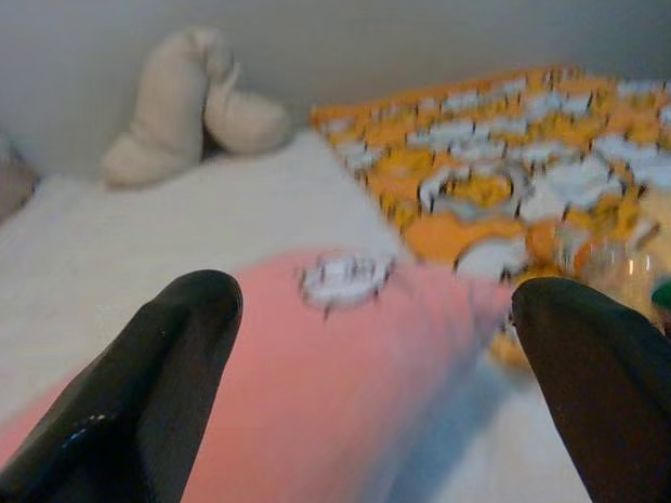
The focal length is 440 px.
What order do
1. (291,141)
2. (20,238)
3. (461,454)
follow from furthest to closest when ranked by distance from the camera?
(291,141) → (20,238) → (461,454)

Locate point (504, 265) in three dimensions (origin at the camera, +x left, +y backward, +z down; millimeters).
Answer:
(-201, -521, 17)

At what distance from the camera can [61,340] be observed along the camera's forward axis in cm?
56.4

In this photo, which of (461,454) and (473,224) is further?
(473,224)

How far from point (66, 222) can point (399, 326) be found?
2.862 feet

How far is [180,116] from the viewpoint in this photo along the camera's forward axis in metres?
1.025

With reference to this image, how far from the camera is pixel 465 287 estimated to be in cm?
32.1

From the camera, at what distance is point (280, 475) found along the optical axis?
0.226 m

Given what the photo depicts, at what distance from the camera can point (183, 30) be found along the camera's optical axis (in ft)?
3.331

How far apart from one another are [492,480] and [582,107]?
904mm

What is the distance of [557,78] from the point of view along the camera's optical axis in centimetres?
117.7

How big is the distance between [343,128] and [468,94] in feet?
1.187

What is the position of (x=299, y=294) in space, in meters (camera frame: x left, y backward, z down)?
(0.026, -0.312, 0.031)

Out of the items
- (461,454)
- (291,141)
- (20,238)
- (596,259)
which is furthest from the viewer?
(291,141)

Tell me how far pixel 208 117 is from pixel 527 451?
0.977 m

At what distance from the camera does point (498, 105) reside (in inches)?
42.01

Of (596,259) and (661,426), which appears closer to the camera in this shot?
(661,426)

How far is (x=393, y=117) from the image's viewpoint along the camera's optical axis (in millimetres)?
1123

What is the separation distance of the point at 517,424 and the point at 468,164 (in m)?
0.540

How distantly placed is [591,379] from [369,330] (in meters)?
0.212

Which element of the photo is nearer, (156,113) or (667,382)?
(667,382)

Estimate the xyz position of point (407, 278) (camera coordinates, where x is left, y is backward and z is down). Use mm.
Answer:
(-52, -322, 20)

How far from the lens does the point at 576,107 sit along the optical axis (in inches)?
37.89
